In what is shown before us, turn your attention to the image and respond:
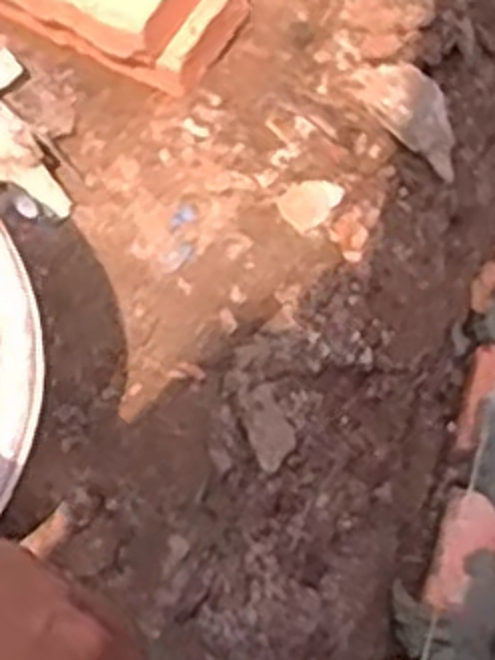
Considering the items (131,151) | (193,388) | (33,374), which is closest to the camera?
(33,374)

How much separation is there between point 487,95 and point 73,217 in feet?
1.297

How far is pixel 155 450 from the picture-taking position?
0.721 meters

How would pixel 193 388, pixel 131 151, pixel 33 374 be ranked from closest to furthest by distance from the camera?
pixel 33 374 → pixel 193 388 → pixel 131 151

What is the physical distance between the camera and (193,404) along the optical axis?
739 mm

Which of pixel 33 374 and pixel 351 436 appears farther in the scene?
pixel 351 436

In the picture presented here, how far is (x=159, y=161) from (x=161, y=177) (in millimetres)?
14

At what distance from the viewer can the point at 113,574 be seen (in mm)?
672

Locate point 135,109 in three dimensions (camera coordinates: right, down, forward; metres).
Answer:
(-0.081, -0.159, 0.839)

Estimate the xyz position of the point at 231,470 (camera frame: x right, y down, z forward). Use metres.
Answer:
(-0.010, 0.086, 0.753)

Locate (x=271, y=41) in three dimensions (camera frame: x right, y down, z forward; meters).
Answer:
(0.018, -0.221, 0.884)

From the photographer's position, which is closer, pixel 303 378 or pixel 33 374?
pixel 33 374

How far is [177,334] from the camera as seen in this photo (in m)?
0.761

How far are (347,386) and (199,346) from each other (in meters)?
0.121

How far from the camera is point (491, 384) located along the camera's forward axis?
0.913 m

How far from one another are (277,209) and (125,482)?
0.708 feet

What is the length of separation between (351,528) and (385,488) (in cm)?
4.1

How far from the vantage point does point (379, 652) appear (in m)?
0.849

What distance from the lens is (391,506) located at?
0.863m

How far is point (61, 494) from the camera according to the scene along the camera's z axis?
686mm

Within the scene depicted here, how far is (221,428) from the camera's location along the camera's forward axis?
0.761 m

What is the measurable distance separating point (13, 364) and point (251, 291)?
0.908 ft
